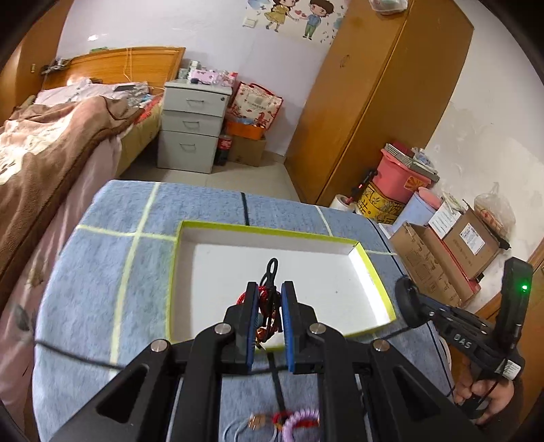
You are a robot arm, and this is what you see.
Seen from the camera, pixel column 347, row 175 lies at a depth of 1073 mm.
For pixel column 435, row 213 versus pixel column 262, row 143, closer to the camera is pixel column 435, row 213.
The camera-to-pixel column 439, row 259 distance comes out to 674 mm.
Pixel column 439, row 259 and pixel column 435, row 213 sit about 235 mm from each other.
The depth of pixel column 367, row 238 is 406 mm.
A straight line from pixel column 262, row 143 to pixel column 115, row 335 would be 1556 mm long.
